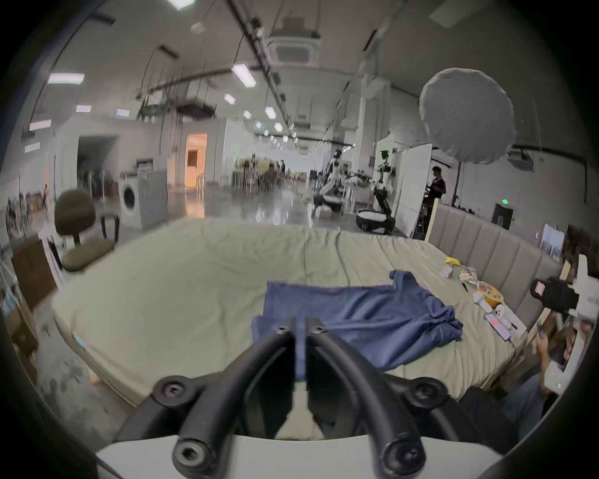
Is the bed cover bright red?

No, it's pale green.

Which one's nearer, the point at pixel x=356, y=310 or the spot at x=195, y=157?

The point at pixel x=356, y=310

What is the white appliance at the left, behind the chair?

It looks like a front-loading washing machine.

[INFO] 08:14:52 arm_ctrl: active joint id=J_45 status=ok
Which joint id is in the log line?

J_45

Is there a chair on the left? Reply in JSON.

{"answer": "yes"}

